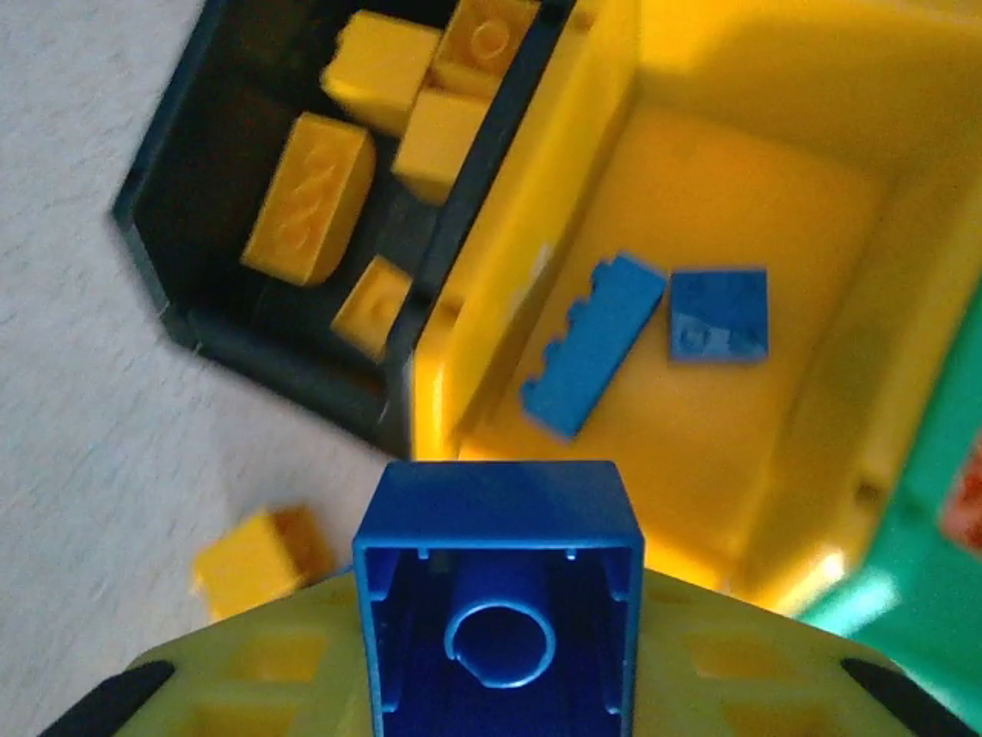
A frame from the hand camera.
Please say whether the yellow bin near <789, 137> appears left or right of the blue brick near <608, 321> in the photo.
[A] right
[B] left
[A]

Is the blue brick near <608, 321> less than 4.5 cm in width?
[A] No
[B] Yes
[B]

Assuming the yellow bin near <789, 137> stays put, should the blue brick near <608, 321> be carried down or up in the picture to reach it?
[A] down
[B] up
[B]

